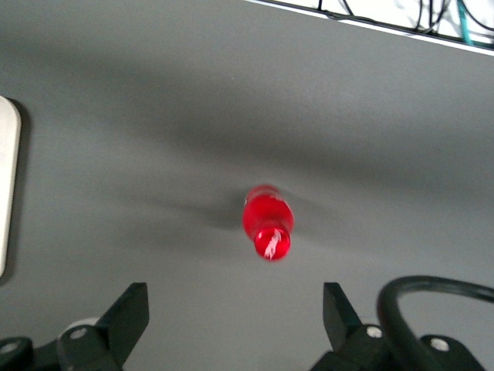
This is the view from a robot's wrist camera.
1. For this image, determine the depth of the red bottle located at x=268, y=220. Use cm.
Roughly 24.3 cm from the viewpoint.
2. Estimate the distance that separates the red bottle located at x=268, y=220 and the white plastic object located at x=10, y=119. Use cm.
It comes to 37.6 cm.
